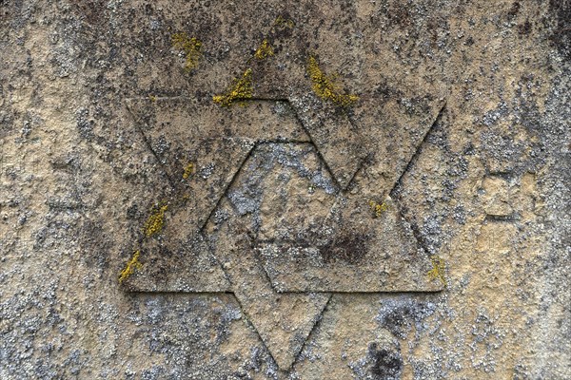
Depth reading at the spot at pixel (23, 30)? Approx. 41.4 cm.
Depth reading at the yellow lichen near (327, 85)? Approx. 41.6 cm.
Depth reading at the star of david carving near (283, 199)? Approx. 42.3 cm.
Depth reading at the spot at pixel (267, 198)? Approx. 42.3 cm.
